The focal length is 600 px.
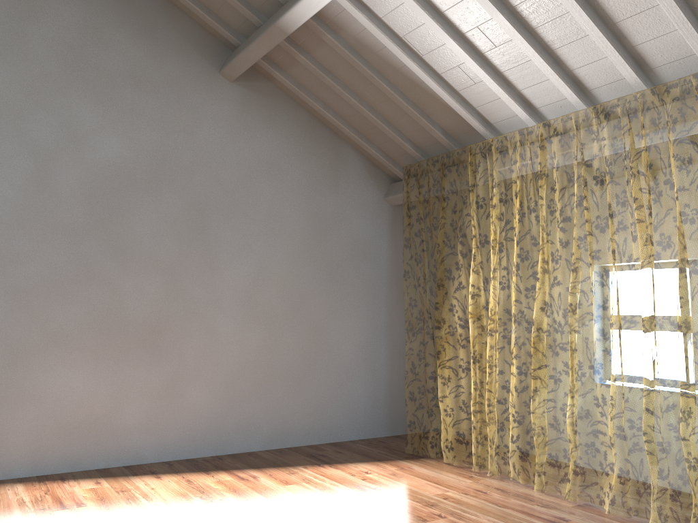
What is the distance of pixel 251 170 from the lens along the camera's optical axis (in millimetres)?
5345

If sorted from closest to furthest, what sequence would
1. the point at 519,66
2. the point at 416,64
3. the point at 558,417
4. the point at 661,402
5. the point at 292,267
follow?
the point at 519,66 → the point at 416,64 → the point at 292,267 → the point at 661,402 → the point at 558,417

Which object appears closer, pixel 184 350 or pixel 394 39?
pixel 394 39

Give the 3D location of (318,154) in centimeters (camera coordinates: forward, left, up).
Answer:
(574, 29, 102)

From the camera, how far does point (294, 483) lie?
165 inches

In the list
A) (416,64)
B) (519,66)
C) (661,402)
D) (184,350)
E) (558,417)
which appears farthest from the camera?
(558,417)

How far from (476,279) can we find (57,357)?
19944 mm

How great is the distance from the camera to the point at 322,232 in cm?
570

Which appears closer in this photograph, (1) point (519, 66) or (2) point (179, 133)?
(1) point (519, 66)

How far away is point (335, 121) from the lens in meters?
5.55

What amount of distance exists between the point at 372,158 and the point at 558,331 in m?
8.02

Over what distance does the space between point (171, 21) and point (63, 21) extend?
0.85m

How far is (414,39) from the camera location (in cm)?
429

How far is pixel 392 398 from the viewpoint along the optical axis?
6.02 metres

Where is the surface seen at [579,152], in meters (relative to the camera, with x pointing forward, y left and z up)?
(12.05, -4.59, 2.18)

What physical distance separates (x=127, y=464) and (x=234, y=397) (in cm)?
96

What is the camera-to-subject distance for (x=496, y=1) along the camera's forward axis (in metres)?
3.67

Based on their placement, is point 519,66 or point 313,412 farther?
point 313,412

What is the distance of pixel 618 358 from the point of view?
11.7 metres

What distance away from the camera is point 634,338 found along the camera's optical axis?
11.7 meters

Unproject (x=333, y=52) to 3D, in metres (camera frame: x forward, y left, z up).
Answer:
(4.78, 0.12, 1.66)

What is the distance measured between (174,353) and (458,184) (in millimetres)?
11462

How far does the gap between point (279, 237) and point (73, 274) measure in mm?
1742
